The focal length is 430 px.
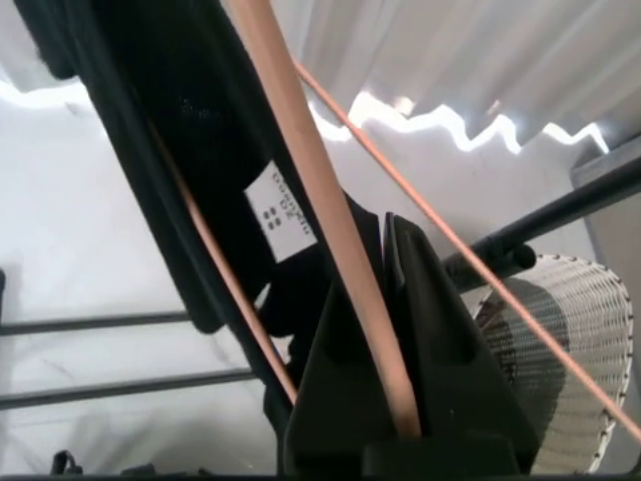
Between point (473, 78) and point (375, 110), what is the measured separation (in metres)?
0.28

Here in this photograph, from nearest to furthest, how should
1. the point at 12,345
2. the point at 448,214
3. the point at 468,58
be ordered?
the point at 12,345 < the point at 468,58 < the point at 448,214

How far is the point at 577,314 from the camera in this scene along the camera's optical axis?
83.8 centimetres

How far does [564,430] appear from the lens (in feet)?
2.40

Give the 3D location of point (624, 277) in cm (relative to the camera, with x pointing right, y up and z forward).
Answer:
(90.5, -10.9, 122.4)

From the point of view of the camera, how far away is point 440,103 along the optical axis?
48.98 inches

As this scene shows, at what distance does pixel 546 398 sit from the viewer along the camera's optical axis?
0.82m

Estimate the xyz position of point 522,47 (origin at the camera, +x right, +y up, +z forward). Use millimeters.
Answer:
(493, 471, 1018)

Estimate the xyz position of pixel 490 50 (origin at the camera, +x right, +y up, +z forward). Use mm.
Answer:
(420, 469, 1035)

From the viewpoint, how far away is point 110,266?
986 mm

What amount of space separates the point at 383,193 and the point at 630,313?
65.7cm

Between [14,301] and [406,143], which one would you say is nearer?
[14,301]

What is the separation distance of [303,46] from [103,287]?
68.5 cm

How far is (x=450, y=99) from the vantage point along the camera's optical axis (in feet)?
4.05

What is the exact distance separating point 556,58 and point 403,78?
380 millimetres

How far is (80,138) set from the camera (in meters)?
1.04

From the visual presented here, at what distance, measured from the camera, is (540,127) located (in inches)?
51.75

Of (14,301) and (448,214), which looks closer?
(14,301)

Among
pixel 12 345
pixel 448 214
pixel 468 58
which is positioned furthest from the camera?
pixel 448 214

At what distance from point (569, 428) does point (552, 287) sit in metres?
0.27

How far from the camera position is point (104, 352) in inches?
36.76

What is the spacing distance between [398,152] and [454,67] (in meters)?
0.28
